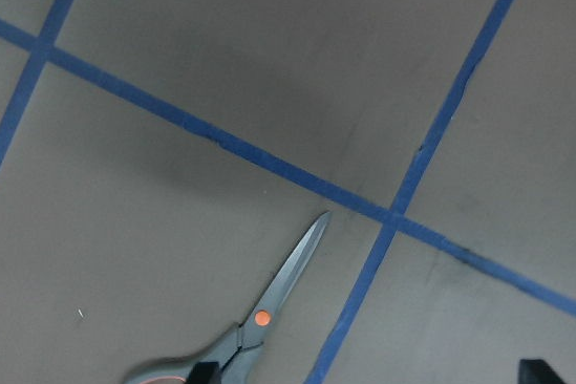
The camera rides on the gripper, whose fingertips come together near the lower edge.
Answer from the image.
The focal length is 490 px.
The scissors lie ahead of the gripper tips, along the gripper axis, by 6.1 inches.
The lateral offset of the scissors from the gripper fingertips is 2.9 inches left.
